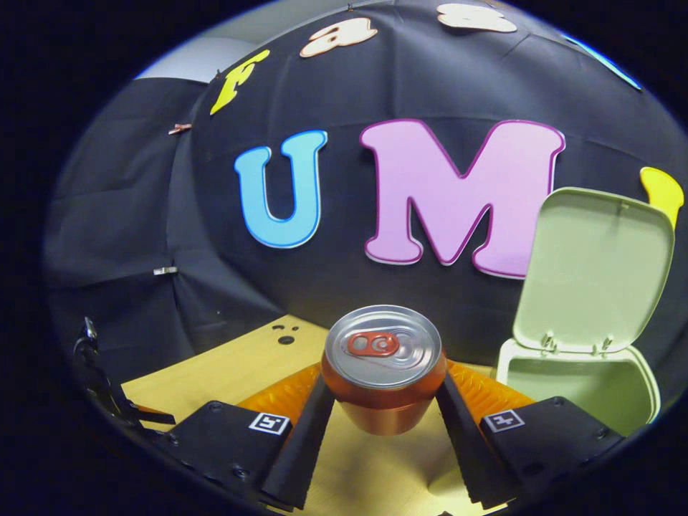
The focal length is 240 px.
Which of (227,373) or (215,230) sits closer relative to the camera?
(227,373)

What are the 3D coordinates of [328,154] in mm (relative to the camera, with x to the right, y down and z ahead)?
(-43, -264, 476)

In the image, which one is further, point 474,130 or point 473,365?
point 473,365

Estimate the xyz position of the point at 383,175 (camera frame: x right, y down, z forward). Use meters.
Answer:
(0.072, -0.183, 0.424)

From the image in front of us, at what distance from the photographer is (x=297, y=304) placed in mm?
778

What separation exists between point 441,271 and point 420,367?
1.226 feet

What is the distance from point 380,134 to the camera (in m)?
0.396

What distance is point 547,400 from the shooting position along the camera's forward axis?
0.047m

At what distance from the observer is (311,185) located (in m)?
0.521

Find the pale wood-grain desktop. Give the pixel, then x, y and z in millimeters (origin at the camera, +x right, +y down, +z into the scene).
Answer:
(225,372), at (-380, 380, 554)

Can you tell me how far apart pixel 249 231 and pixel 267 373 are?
19.11 inches

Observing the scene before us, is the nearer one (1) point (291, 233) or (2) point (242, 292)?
(1) point (291, 233)

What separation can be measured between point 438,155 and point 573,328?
37.3 cm

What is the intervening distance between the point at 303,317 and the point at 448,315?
53.9cm

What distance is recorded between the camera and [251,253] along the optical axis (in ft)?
2.412

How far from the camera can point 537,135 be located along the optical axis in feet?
0.757

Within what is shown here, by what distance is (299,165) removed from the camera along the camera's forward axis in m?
0.515

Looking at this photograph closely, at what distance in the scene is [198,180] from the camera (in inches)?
31.37

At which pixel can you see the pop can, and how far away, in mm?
(383,368), 91 mm
